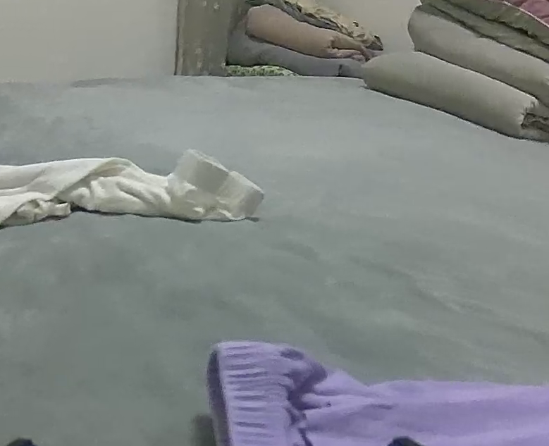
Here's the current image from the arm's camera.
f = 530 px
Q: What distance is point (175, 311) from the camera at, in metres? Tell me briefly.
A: 0.292 metres, roughly.
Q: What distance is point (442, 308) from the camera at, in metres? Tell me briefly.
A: 0.357 metres, roughly.
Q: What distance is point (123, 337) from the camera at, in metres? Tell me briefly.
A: 0.258 metres, roughly.
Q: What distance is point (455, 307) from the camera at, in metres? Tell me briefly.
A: 0.360 metres, roughly.
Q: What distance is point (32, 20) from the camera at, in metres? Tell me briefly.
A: 2.145 metres, roughly.
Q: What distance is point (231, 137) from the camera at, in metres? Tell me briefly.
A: 0.778 metres, roughly.
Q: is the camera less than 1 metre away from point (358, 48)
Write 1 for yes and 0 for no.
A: 0
